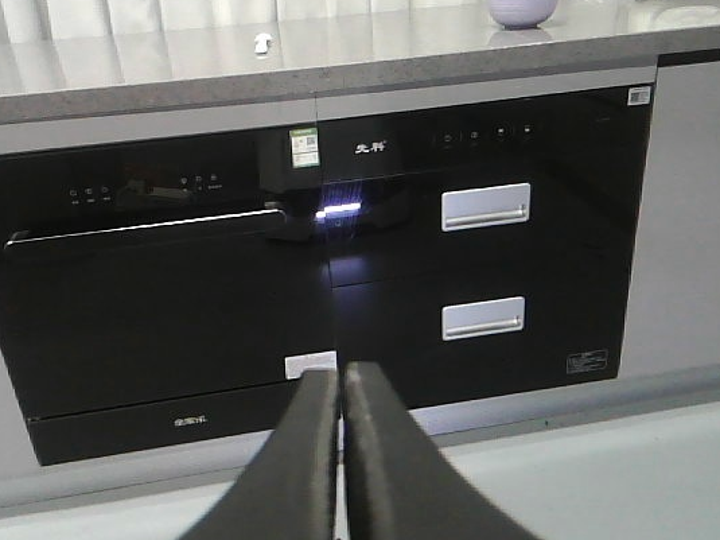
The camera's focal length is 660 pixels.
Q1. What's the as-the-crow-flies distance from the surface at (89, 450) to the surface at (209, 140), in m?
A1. About 0.646 m.

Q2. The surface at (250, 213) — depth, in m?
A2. About 1.081 m.

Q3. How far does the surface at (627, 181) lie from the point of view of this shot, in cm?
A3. About 122.1 cm.

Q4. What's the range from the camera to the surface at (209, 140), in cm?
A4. About 104.8 cm.

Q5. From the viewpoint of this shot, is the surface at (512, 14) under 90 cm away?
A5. No.

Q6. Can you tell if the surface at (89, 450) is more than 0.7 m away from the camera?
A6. Yes.

